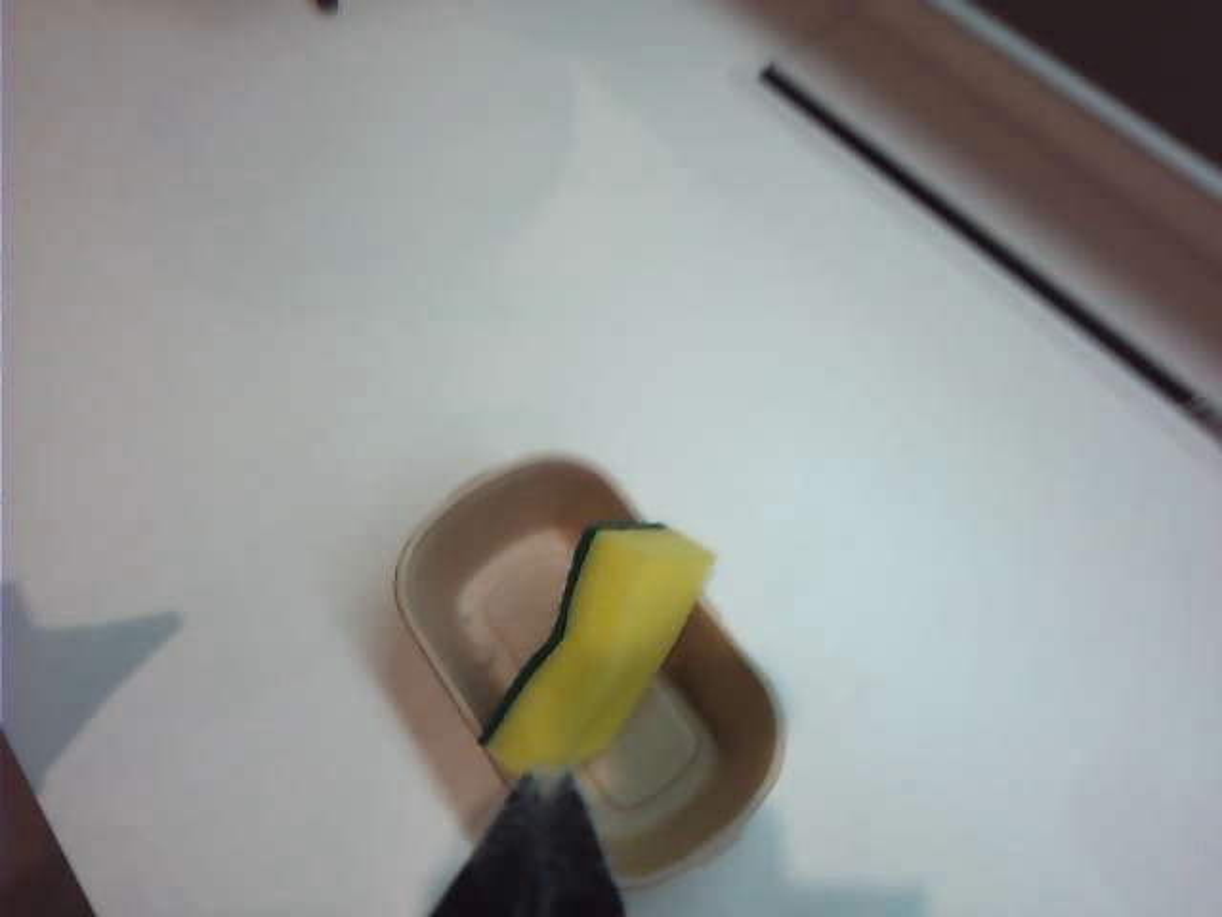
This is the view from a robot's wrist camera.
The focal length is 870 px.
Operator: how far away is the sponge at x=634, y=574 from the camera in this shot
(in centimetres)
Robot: I'd say 32.2 centimetres.
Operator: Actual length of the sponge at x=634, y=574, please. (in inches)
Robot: around 4.1 inches
